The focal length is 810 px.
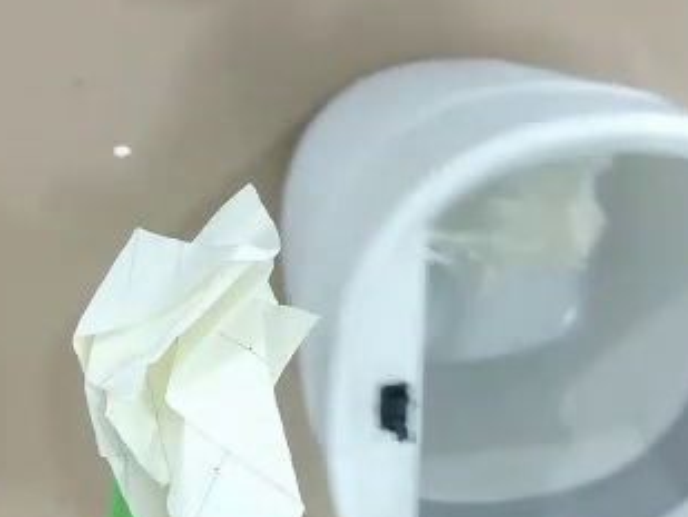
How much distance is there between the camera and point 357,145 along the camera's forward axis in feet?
0.73

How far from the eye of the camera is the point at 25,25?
260 millimetres

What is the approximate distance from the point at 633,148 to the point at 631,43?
14.8 cm

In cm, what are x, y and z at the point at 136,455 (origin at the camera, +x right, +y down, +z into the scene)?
(-3.1, 3.0, 11.6)

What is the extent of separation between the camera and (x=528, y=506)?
23.9 centimetres

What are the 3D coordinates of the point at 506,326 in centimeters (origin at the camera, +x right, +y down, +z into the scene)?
(6.2, 2.5, 30.4)

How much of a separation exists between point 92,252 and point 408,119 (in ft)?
0.46

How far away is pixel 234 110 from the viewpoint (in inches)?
11.07

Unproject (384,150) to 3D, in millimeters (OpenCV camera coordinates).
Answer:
(10, -27, 199)

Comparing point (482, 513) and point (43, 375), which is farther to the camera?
point (43, 375)

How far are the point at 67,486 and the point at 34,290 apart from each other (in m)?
0.09

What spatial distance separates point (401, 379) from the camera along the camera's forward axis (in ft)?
0.58

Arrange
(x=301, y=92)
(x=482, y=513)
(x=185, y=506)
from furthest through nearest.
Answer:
1. (x=301, y=92)
2. (x=482, y=513)
3. (x=185, y=506)

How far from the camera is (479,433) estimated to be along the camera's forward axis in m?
0.29

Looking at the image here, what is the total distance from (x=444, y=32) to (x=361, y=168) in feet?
0.34

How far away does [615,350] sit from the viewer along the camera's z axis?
275mm

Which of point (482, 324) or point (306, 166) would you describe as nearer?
point (306, 166)

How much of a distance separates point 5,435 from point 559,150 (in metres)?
0.25

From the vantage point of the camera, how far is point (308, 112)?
286 millimetres

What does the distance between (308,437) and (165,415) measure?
21.5cm

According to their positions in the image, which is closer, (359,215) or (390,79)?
(359,215)

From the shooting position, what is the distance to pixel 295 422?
0.32 meters

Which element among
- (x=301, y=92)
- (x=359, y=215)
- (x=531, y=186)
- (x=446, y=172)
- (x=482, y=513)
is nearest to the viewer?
(x=446, y=172)
